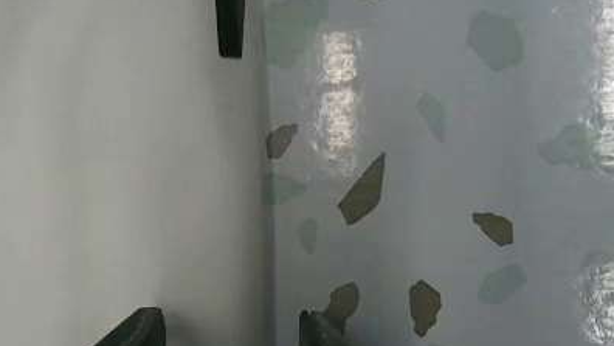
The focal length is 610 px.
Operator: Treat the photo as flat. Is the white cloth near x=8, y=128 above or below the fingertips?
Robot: above
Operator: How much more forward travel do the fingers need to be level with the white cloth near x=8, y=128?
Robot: 56 millimetres
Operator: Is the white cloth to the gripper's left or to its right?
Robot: left
